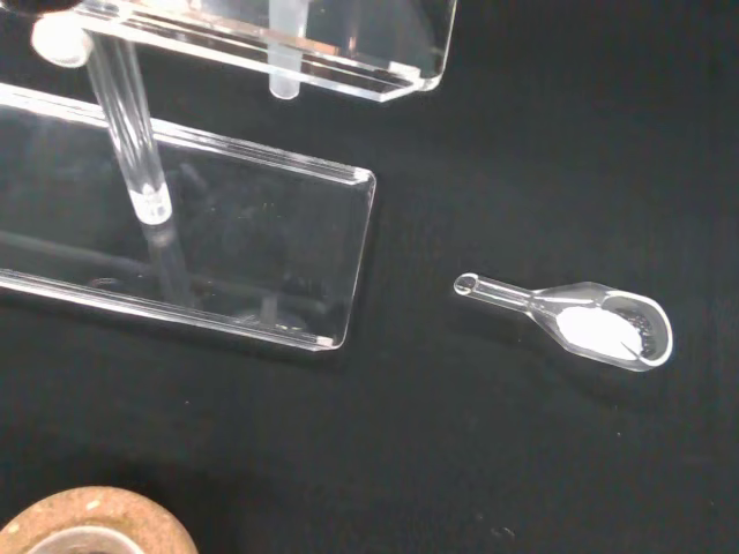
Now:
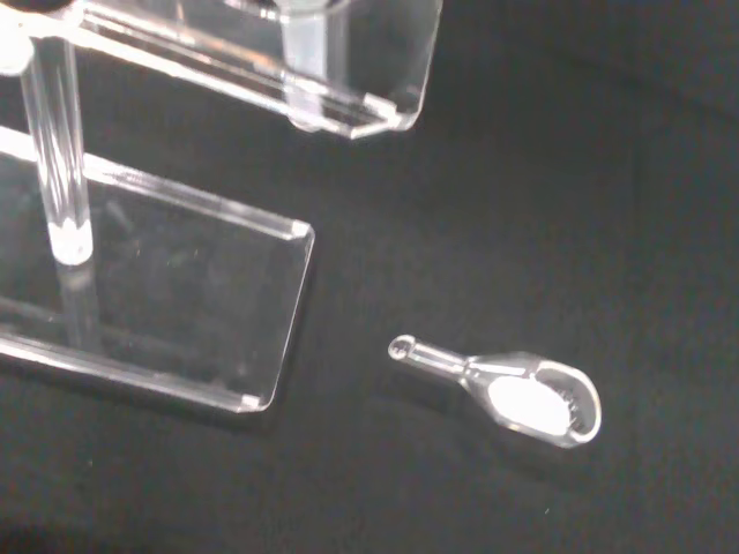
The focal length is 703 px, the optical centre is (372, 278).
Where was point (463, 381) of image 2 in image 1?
[529, 313]
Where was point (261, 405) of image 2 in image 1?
[334, 345]
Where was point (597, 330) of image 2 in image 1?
[670, 254]
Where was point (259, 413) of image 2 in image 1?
[333, 352]
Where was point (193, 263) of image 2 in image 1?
[264, 215]
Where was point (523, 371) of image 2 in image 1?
[591, 301]
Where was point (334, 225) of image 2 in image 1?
[395, 168]
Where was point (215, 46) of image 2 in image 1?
[247, 33]
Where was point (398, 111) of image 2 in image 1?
[422, 75]
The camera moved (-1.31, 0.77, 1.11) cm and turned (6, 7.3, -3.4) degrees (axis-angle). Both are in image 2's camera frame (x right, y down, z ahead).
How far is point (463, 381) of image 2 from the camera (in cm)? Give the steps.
Match in image 1: (529, 313)
Lens distortion: small
With the camera's turn undone = (529, 313) rotated by (-6, -7.3, 3.4) degrees = (434, 393)
Disparity in x = 434 - 463 = -29 px
Pixels from centre = 434 - 372 = 62 px
Depth = (focal length * move right - pixels from centre * move ahead) / disparity = (703 * (-1.31) - 62 * 1.11) / (-29) = (-920.93 - 68.82) / (-29) = -989.75 / (-29) = 34.1 cm
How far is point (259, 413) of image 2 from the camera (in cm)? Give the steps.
Match in image 1: (333, 352)
Lens distortion: small
With the camera's turn undone = (333, 352) rotated by (-6, -7.3, 3.4) degrees = (234, 424)
Disparity in x = 234 - 259 = -25 px
Pixels from centre = 234 - 372 = -138 px
Depth = (focal length * move right - pixels from centre * move ahead) / disparity = (703 * (-1.31) - (-138) * 1.11) / (-25) = (-920.93 - (-153.18)) / (-25) = -767.75 / (-25) = 30.7 cm
